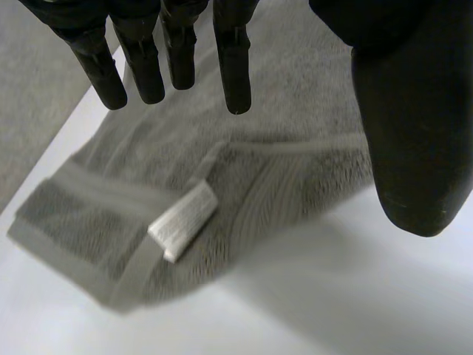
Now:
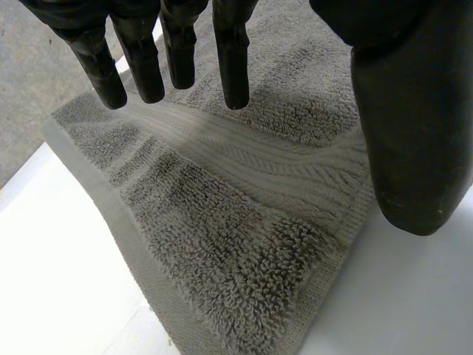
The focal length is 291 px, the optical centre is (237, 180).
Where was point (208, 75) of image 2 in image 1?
[178, 157]
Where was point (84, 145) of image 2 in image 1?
[65, 242]
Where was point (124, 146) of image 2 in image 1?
[110, 237]
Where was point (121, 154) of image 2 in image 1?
[110, 246]
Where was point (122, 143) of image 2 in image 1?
[107, 234]
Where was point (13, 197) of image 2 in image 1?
out of view
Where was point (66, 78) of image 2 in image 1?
[7, 157]
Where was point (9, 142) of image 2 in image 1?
out of view
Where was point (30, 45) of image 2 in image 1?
out of view
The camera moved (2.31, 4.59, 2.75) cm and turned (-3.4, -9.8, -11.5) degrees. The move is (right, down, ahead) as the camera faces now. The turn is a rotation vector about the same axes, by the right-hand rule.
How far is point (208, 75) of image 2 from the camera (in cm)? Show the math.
Same point in image 1: (178, 157)
Lens distortion: small
Without the rotation = (178, 157) rotated by (3.4, 9.8, 11.5) degrees = (235, 134)
Parallax in y = 134 - 75 = 59 px
Pixels from centre = 134 - 180 = -46 px
Depth = (focal length × move down - pixels from centre × move ahead) / parallax = (291 × 4.59 - (-46) × 2.75) / 59 = (1335.69 - (-126.5)) / 59 = 1462.19 / 59 = 24.8 cm
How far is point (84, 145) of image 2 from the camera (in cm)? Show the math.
Same point in image 1: (65, 242)
Lens distortion: small
Without the rotation = (65, 242) rotated by (3.4, 9.8, 11.5) degrees = (121, 192)
Parallax in y = 192 - 145 = 47 px
Pixels from centre = 192 - 180 = 12 px
Depth = (focal length × move down - pixels from centre × move ahead) / parallax = (291 × 4.59 - 12 × 2.75) / 47 = (1335.69 - 33) / 47 = 1302.69 / 47 = 27.7 cm
